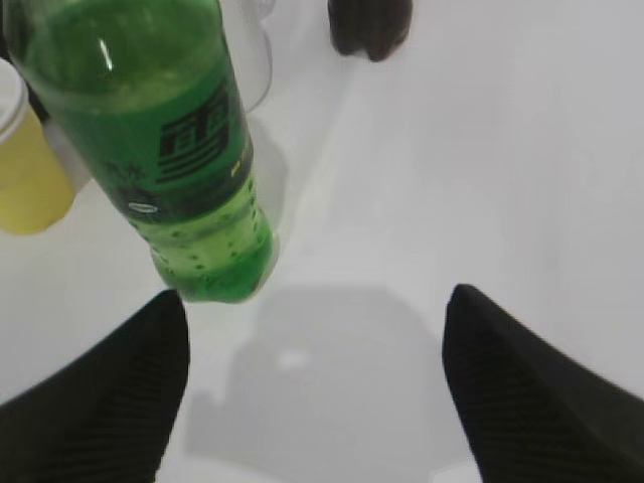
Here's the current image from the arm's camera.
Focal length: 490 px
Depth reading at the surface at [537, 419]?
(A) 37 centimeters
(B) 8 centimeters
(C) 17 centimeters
B
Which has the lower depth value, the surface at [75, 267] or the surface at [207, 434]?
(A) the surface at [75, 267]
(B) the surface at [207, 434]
B
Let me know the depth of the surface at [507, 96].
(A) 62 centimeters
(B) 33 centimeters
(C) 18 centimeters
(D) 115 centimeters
B
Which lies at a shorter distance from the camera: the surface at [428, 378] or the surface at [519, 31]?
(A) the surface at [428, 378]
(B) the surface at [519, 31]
A
